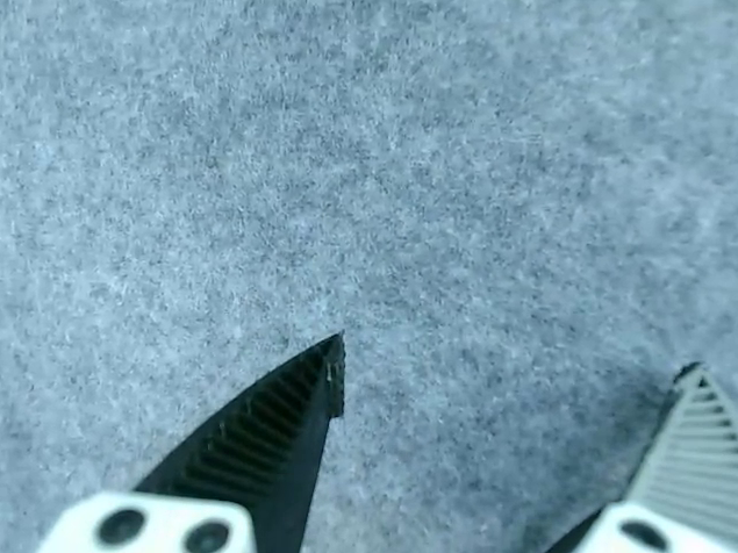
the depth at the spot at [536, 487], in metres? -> roughly 0.128 metres
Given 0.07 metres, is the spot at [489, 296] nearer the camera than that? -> no
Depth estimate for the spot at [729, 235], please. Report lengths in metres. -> roughly 0.114 metres
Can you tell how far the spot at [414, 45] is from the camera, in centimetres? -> roughly 13.4 centimetres
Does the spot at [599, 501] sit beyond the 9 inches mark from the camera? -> no
